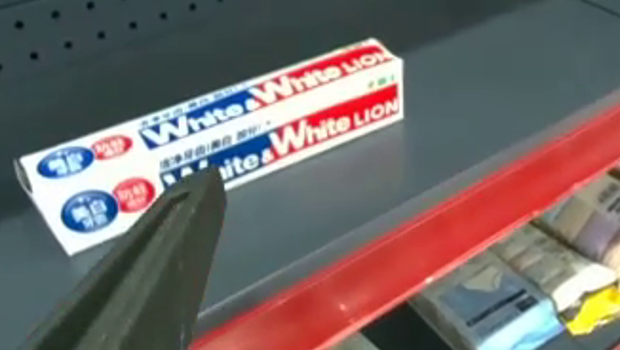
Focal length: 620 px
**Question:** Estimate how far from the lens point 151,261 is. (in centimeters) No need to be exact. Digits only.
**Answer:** 10

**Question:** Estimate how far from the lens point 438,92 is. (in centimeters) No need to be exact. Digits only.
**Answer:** 40

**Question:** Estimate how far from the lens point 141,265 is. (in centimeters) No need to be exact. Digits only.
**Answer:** 10

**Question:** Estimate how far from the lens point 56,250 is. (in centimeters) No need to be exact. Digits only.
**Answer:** 34

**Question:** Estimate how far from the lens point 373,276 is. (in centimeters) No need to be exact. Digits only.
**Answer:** 31

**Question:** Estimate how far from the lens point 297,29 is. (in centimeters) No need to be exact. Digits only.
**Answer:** 50

